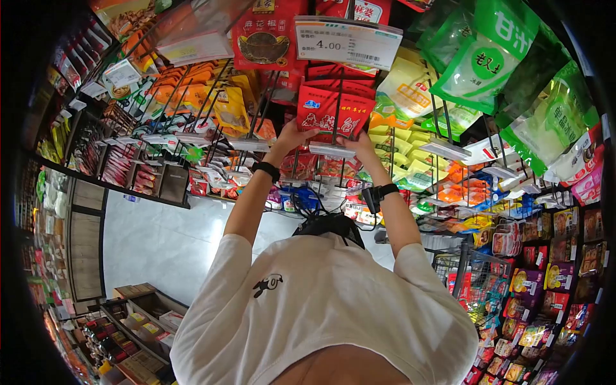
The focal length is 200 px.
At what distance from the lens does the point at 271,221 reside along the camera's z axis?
151.3cm

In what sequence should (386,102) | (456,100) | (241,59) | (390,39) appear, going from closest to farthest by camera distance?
(390,39)
(456,100)
(241,59)
(386,102)

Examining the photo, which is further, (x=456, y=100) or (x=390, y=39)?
(x=456, y=100)

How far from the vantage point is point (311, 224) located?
56.0 centimetres

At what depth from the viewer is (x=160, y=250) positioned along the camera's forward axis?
1254 mm

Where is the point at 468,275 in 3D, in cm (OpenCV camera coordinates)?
(77.7, 40.4, 71.9)

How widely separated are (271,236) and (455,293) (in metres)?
1.178

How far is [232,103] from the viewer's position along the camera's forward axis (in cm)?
44.0

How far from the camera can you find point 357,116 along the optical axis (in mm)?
457

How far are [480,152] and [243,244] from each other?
67.1cm

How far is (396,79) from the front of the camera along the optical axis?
0.343 meters

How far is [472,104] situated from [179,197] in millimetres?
1714

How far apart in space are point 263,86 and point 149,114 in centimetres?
53.4

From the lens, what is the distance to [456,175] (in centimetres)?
66.2

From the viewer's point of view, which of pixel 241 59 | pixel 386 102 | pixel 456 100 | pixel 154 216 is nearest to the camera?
pixel 456 100

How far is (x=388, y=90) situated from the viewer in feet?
1.263

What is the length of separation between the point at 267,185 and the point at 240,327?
0.956 ft

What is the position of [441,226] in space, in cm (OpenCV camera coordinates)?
(92.9, 22.1, 123.0)

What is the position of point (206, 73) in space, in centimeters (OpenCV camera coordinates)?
(-32.7, -36.5, 43.8)

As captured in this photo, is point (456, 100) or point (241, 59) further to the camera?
point (241, 59)

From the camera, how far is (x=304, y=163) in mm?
725

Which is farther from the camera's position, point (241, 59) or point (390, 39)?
point (241, 59)

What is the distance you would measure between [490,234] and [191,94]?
7.012 ft
